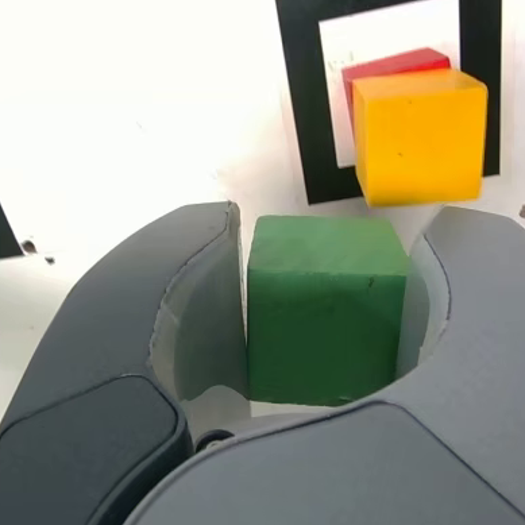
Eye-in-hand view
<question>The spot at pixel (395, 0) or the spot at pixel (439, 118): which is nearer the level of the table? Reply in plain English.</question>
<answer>The one that's lower is the spot at pixel (395, 0).</answer>
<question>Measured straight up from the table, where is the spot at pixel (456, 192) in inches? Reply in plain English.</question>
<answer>Measured up from the table, the spot at pixel (456, 192) is at 3.1 inches.</answer>
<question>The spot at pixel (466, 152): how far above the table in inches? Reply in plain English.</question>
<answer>Measured up from the table, the spot at pixel (466, 152) is at 3.1 inches.</answer>
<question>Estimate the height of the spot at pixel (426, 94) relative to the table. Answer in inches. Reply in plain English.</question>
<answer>The spot at pixel (426, 94) is 3.1 inches above the table.</answer>
